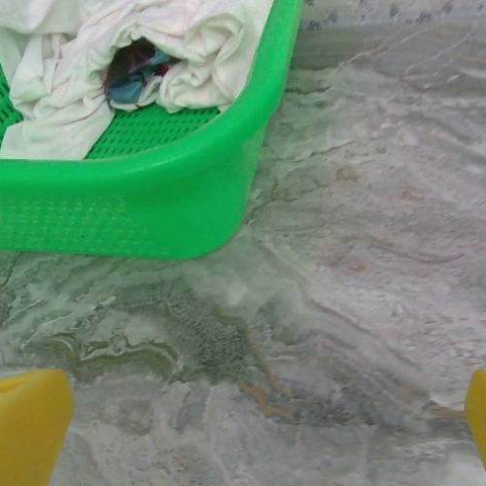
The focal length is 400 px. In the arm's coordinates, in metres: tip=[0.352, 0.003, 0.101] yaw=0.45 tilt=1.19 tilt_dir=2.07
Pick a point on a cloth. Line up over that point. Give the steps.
Cloth: at (57, 46)
Where the gripper would land: (294, 475)
Offset right in the picture ≈ -0.180 m
Offset up in the picture ≈ 0.309 m
Picture right, in the arm's axes = (cos(yaw), sin(yaw)) = (cos(0.45), sin(0.45)) = (0.900, 0.435)
Picture up, in the arm's axes = (-sin(yaw), cos(yaw)) = (-0.435, 0.900)
Move = offset right × picture right + offset up × picture up = -0.180 × (0.900, 0.435) + 0.309 × (-0.435, 0.900) = (-0.296, 0.200) m
Goal = tip + move = (0.352, 0.003) + (-0.296, 0.200) = (0.056, 0.203) m
Distance to move = √((-0.296)² + 0.200²) = 0.357 m
Lined up before the move (within 0.02 m)? 0.357 ≥ 0.02, so no
